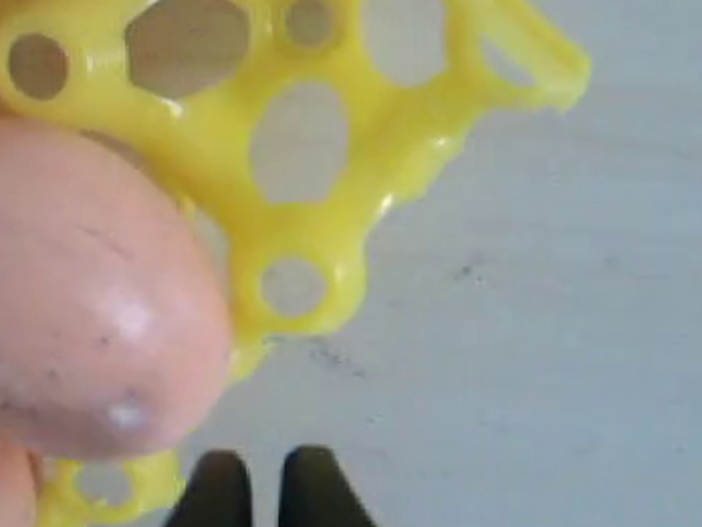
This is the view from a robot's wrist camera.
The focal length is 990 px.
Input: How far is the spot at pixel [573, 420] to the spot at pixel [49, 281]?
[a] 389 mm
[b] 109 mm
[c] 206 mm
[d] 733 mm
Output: b
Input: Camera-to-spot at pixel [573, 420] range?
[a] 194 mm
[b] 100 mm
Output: a
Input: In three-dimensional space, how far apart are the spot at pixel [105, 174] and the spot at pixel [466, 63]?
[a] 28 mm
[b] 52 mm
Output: b
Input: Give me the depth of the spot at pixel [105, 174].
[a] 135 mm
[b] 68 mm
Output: a
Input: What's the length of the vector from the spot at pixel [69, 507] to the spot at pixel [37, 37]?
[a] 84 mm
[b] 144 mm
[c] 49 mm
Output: a
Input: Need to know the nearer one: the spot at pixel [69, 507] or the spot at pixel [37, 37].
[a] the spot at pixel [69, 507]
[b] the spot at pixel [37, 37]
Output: b
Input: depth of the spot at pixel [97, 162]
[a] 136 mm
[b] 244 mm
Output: a
